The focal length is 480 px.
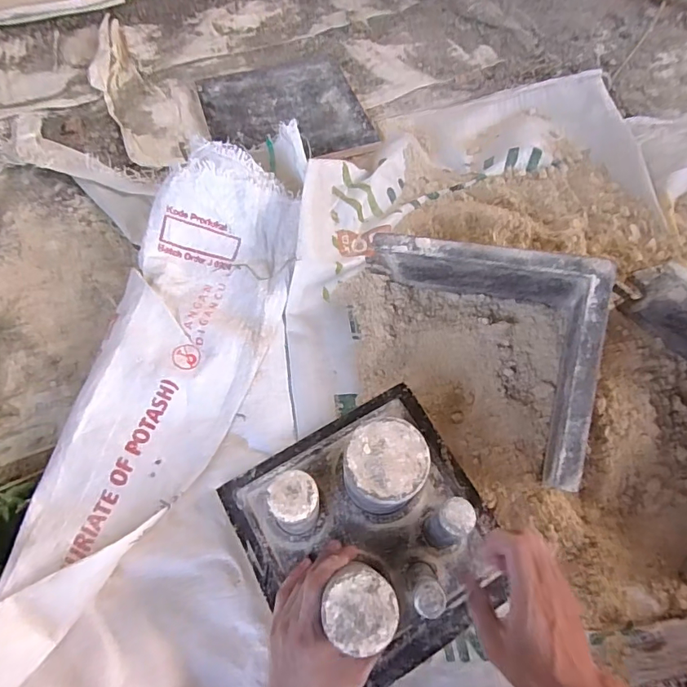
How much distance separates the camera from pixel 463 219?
618 millimetres

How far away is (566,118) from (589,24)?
257 millimetres

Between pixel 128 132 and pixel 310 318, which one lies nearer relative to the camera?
pixel 310 318

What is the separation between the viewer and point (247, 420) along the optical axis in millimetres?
549

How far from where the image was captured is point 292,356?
578mm

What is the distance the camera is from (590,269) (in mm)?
452

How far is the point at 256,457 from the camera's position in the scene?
53.7cm

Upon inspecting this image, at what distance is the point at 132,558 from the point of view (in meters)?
0.472

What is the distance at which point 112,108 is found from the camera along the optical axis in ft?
2.590

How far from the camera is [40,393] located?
0.577 meters

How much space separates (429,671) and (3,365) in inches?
23.28

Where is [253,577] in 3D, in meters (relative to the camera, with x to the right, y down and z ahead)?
(-0.089, 0.231, 0.473)

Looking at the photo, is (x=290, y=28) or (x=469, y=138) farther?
(x=290, y=28)

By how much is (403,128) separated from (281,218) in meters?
0.283

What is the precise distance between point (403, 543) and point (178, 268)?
42.2 centimetres

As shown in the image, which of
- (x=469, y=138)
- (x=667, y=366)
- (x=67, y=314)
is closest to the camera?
(x=667, y=366)

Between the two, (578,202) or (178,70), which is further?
(178,70)

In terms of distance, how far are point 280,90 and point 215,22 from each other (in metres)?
0.254

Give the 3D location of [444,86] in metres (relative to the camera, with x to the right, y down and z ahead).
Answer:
(0.168, -0.430, 0.799)

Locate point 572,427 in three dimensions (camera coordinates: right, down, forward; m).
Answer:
(0.204, 0.075, 0.426)

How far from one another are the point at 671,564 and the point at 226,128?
79.9cm

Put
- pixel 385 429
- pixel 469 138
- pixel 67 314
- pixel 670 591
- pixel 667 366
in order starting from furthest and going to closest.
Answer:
1. pixel 469 138
2. pixel 67 314
3. pixel 667 366
4. pixel 670 591
5. pixel 385 429

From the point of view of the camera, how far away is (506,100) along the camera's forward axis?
0.754m
